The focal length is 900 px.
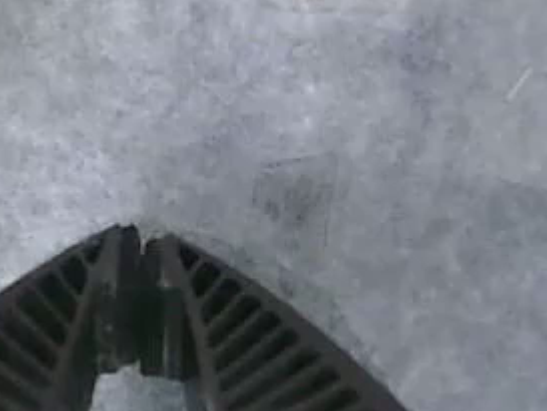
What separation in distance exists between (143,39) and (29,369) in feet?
0.175

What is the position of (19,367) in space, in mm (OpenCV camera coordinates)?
(-29, 18, 102)

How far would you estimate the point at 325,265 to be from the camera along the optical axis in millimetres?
135

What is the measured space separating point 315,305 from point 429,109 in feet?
0.110

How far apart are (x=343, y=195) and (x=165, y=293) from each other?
1.31 inches

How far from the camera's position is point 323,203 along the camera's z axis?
0.441 ft

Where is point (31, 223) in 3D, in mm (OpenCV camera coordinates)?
(-36, 3, 132)

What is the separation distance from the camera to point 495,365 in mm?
137

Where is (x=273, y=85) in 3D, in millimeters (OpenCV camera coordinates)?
(0, -18, 133)

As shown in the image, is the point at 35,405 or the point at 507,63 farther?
the point at 507,63

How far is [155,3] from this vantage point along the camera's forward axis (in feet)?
0.433

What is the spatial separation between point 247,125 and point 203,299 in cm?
3.0

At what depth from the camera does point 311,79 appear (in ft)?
0.438

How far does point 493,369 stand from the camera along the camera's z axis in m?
0.137

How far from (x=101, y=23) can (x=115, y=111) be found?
0.53 inches

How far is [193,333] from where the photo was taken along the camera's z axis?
0.109m

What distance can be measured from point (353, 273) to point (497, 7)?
0.148ft

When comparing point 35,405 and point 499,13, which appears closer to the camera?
point 35,405

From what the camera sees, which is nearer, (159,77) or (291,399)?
(291,399)

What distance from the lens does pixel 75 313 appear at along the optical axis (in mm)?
114

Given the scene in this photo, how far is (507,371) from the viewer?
13.7 cm
